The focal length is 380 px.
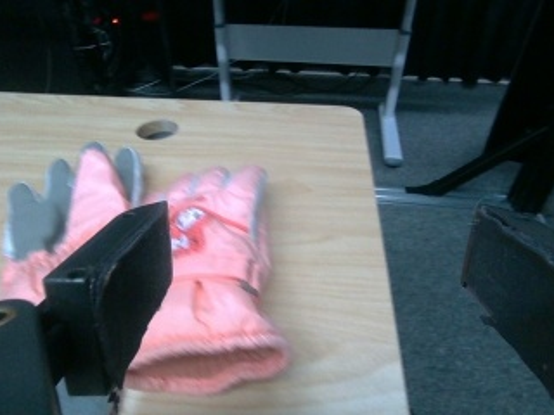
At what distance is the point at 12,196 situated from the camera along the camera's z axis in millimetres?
324

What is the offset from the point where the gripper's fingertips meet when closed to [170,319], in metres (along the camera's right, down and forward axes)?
(-0.064, 0.050, 0.079)

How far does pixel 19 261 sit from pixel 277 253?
18.0cm

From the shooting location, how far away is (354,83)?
6.627ft

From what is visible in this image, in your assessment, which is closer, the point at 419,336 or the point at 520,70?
the point at 419,336

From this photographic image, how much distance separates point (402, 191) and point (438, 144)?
395 millimetres

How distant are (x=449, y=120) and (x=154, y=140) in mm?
1612

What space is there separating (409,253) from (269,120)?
0.773 meters

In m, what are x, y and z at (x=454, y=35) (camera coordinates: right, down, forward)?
(0.895, -0.869, 1.879)

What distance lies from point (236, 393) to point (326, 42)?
1505mm

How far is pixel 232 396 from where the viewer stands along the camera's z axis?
21.8 cm

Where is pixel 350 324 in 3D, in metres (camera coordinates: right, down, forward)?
(0.050, 0.079, 0.253)

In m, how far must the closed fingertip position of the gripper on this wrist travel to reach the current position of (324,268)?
0.184

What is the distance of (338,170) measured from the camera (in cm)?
39.0

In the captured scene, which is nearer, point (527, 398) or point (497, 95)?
point (527, 398)

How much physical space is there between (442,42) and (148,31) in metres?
1.497

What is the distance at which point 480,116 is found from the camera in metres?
1.745

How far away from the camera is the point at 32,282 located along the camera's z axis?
0.231m

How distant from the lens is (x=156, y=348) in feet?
0.601

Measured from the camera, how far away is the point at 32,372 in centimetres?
4.8

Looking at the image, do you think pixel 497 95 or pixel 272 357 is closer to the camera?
pixel 272 357

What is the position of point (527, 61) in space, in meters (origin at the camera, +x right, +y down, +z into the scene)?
(0.702, -0.411, 1.042)

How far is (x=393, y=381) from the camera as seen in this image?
22.4cm

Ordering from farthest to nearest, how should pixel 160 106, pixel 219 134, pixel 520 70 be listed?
1. pixel 520 70
2. pixel 160 106
3. pixel 219 134

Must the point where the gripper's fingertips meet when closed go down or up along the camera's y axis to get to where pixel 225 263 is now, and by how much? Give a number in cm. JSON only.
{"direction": "down", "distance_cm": 2.7}

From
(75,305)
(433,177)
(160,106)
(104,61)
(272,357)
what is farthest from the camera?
(104,61)

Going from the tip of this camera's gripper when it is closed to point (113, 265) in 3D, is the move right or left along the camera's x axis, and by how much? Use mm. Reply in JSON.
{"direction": "left", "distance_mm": 39}
